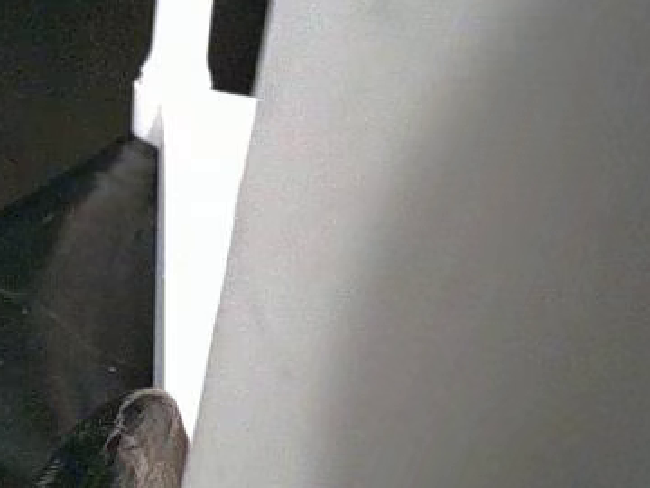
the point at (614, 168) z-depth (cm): 5.8
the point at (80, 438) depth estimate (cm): 8.0
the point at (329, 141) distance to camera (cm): 6.3
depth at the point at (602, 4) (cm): 5.7
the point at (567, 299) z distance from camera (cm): 6.0
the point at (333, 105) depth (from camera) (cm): 6.3
